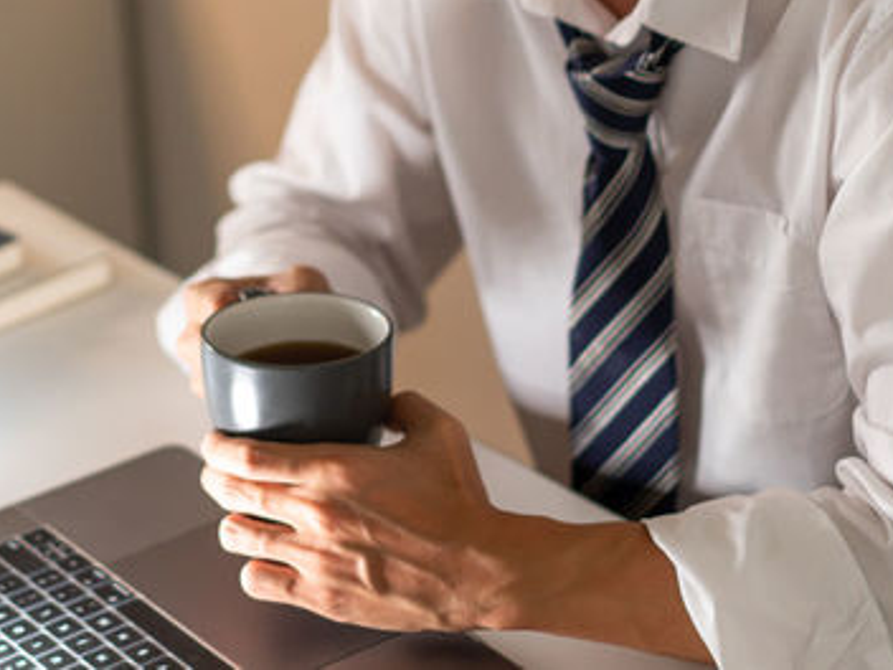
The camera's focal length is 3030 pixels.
- The spot at pixel 440,13 or the dark gray coffee mug @ 300,384: which one is farther away from the camera?
= spot at pixel 440,13
- How far away does the spot at pixel 673,145 sit from the point where this was shot? Give it in feet.
= 5
- what is distance of the spot at pixel 518,102 to the camera
Give it in feet.
= 5
- What's the camera depth reading for the spot at pixel 92,526? Give it in feet.
= 5
